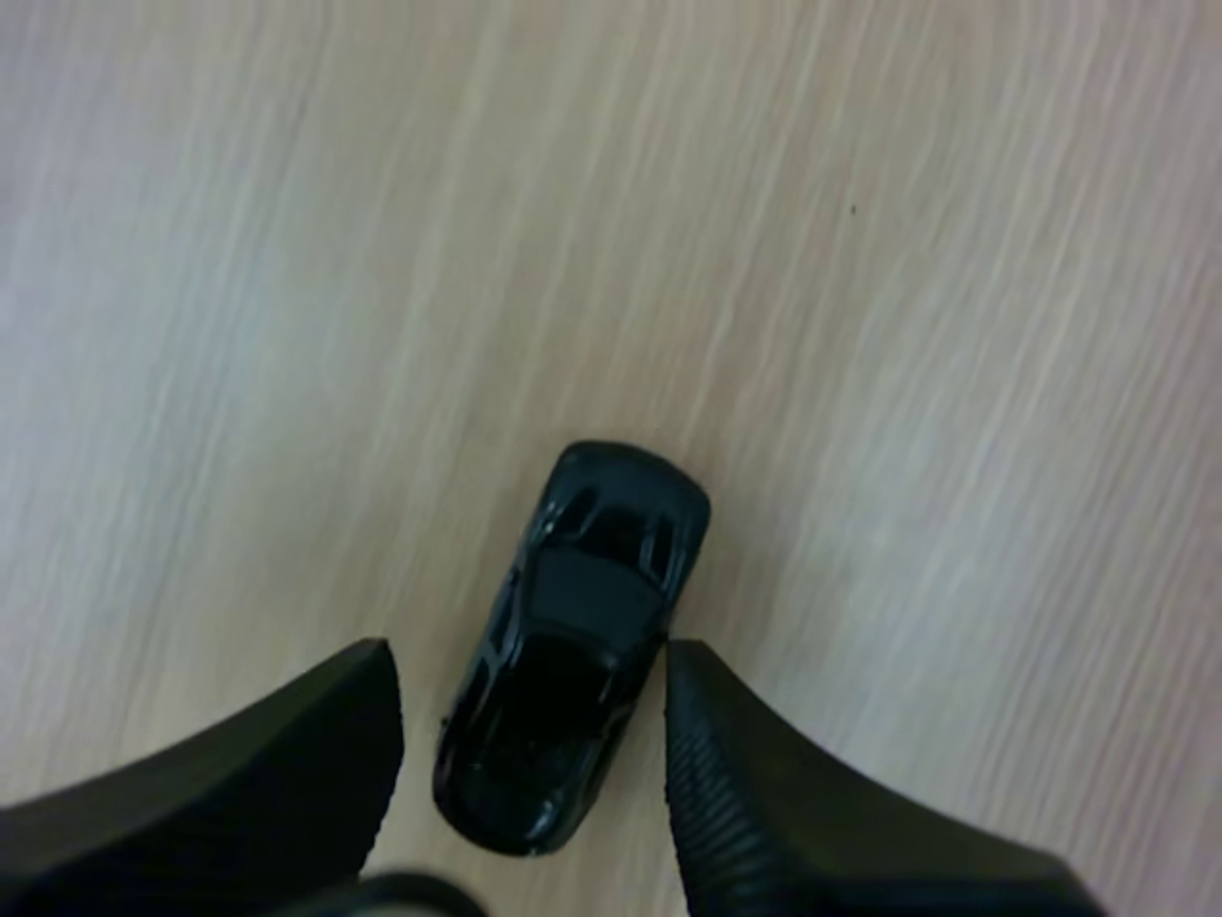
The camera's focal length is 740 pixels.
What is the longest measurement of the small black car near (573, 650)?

7.3 cm.

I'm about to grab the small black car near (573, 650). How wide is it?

My estimate is 2.8 cm.

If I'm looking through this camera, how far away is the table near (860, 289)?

It's roughly 13.0 cm from the lens.

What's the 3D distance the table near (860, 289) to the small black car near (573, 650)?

About 7.9 cm.

